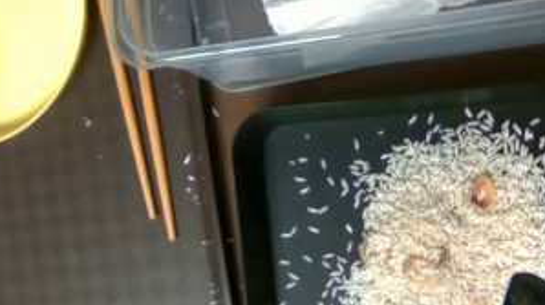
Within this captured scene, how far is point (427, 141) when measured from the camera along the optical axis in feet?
1.166

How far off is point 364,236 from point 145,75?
0.171 meters

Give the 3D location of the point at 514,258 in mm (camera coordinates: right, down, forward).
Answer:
(132, 57, 349)

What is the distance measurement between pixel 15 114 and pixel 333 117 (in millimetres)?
222

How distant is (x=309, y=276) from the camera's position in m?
0.371

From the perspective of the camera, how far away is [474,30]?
0.913 feet

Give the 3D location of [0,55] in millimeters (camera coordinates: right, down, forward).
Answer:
(-196, -70, 405)

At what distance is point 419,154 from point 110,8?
0.194m

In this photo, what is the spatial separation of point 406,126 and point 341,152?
1.60 inches

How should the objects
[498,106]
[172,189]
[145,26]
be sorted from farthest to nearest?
[172,189] → [498,106] → [145,26]

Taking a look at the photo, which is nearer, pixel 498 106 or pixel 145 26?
pixel 145 26

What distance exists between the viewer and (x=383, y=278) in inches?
14.29

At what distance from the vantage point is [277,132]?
1.220 ft

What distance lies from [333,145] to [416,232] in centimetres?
6.8

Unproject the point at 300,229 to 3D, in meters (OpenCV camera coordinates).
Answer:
(0.016, 0.046, 0.371)

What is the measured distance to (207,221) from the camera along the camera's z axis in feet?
1.249

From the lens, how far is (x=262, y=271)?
0.375m

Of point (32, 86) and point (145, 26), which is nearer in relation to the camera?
point (145, 26)

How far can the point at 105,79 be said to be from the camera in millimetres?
392

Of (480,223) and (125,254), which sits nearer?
(480,223)

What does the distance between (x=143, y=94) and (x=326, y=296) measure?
171 mm

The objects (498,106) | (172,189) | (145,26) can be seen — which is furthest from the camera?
(172,189)

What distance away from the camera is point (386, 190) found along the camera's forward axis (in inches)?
14.20
